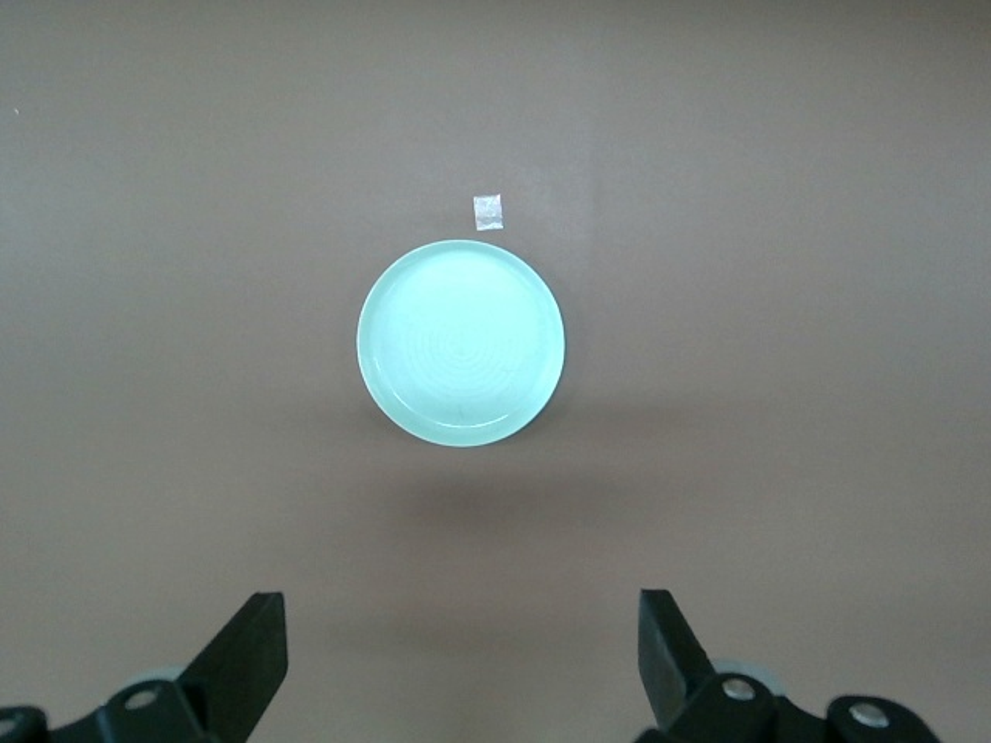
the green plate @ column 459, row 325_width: 18.4 cm
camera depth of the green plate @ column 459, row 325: 54.3 cm
